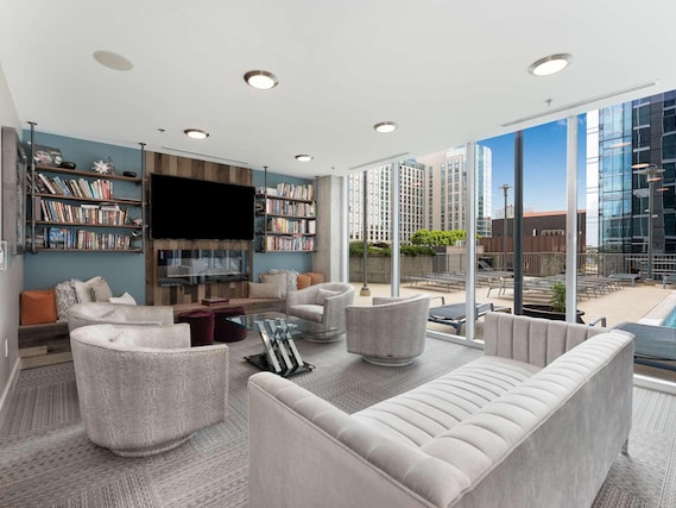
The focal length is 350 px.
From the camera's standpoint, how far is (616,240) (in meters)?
4.02

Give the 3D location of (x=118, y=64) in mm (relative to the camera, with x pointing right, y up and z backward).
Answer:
(-1716, 1472, -2652)

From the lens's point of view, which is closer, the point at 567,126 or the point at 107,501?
the point at 107,501

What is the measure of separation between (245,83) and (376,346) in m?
2.84

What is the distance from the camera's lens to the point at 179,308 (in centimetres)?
499

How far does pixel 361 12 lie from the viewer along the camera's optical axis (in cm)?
210

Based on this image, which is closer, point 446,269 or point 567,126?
point 567,126

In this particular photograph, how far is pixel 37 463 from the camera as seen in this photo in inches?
79.6

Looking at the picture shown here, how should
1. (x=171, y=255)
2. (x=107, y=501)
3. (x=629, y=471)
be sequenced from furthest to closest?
(x=171, y=255), (x=629, y=471), (x=107, y=501)

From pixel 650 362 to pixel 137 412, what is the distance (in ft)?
14.3

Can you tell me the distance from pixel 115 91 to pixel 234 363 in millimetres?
2925

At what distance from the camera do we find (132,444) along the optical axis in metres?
2.03

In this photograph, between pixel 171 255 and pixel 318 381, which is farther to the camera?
pixel 171 255

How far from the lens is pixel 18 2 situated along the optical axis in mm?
1980

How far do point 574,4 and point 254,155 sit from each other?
4189 mm

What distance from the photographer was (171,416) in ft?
6.81

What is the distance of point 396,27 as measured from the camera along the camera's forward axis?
225cm

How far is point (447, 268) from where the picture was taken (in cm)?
551

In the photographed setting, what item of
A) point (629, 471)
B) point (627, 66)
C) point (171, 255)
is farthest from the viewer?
point (171, 255)

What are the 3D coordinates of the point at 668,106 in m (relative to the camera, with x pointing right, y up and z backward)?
(3.25, 1.45, -3.60)

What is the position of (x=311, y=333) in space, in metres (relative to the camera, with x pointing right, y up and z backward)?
(-0.34, -1.03, -4.50)

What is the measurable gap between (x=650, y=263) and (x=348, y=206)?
450 cm

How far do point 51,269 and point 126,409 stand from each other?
344 cm
